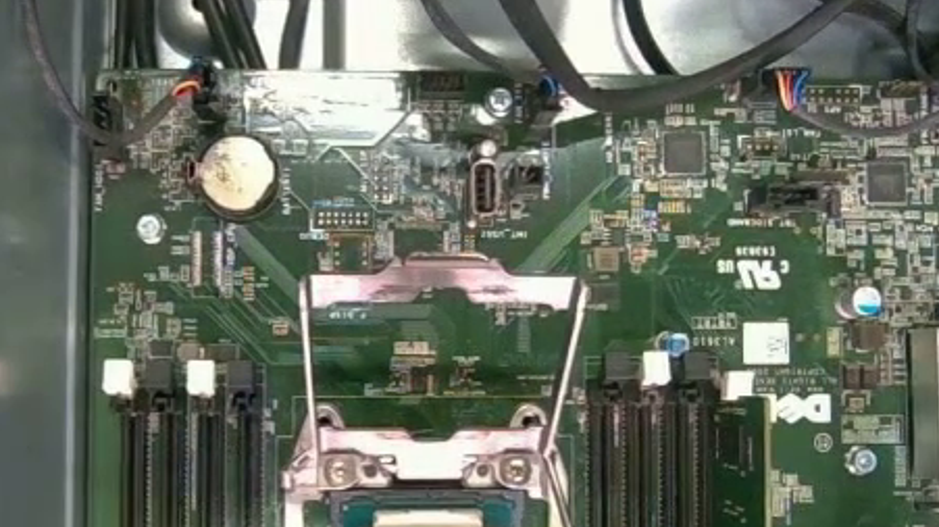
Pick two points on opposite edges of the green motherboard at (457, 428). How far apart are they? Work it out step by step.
Actual size ≈ 22.9 cm
Edges: (90, 428), (910, 428)
Size in the image = 910 − 90 = 820 px
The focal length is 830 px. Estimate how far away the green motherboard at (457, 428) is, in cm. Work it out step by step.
Distance from the camera = focal length × actual size ÷ size in the image = 830 × 22.9 ÷ 820 = 23.2 cm
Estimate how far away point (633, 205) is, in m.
0.232
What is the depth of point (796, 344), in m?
0.232
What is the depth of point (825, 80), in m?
0.236
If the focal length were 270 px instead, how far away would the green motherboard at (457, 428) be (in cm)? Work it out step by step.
Distance from the camera = focal length × actual size ÷ size in the image = 270 × 22.9 ÷ 820 = 7.5 cm
